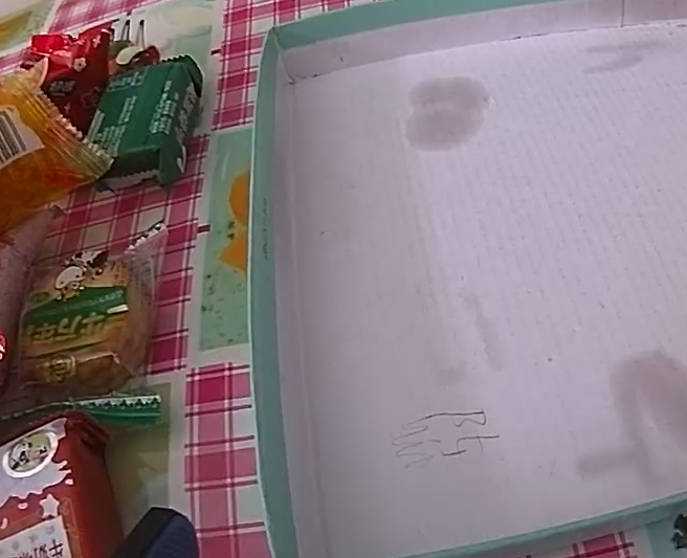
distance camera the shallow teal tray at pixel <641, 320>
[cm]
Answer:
Around 18.5 centimetres
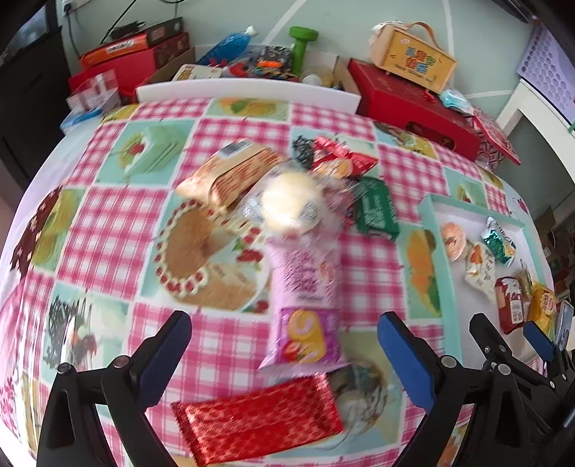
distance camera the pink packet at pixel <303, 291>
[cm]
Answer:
Around 15.9 centimetres
